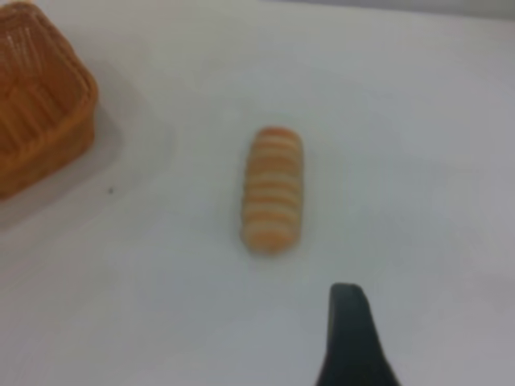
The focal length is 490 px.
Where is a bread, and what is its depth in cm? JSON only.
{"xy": [273, 190], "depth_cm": 50.3}
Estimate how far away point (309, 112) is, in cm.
60.5
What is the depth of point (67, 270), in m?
0.505
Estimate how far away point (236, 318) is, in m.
0.478
